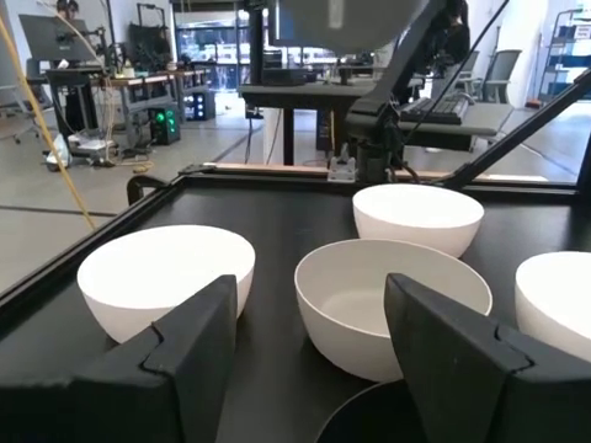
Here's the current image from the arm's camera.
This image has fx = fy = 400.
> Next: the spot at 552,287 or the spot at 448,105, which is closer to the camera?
spot at 552,287
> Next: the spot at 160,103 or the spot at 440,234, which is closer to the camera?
spot at 440,234
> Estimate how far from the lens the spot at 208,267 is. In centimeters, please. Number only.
42.5
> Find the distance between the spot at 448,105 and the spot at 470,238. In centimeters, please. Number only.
86.6
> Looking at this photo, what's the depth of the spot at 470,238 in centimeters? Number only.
47.0
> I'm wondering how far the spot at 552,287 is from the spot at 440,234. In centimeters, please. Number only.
11.5
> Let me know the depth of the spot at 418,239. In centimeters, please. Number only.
44.9
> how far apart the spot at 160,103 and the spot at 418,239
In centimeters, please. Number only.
503.9
